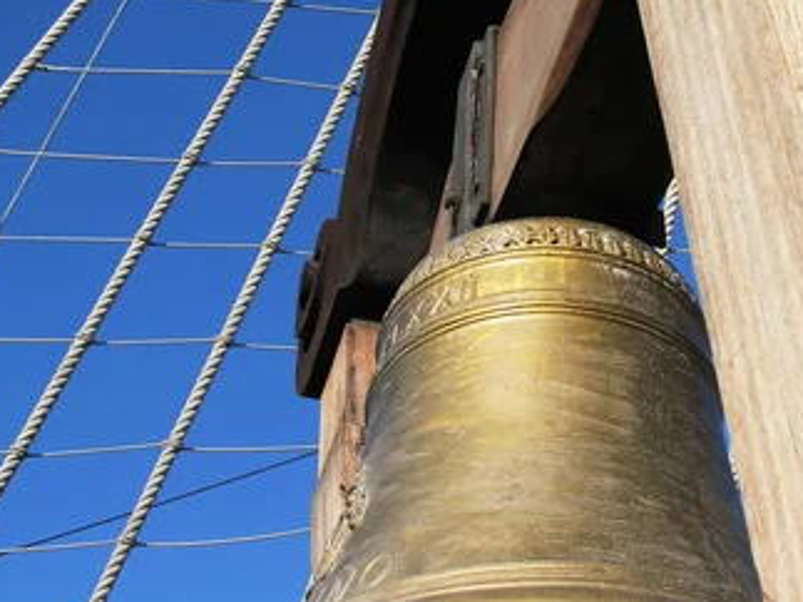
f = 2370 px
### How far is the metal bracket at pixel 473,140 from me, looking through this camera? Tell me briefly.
1.77 metres, roughly.

